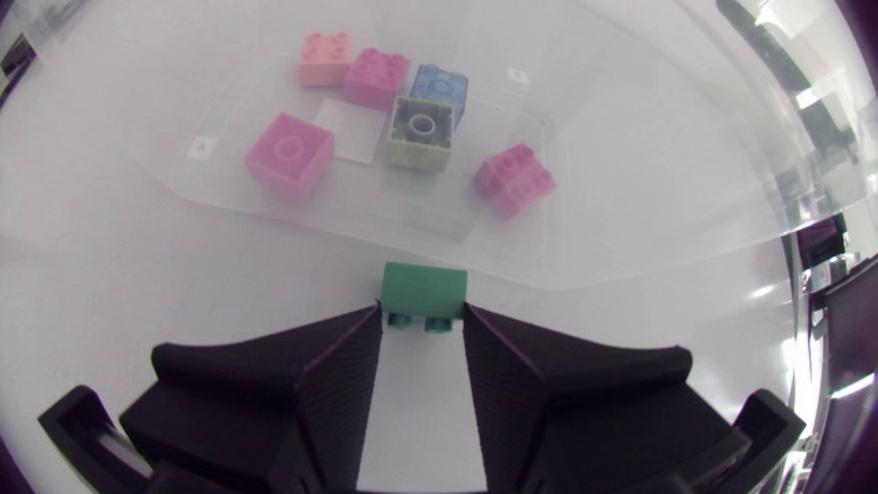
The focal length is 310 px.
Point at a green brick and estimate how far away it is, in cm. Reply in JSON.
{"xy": [423, 291], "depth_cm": 11.2}
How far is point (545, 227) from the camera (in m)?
0.174
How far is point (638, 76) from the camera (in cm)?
30.1
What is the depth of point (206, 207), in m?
0.133
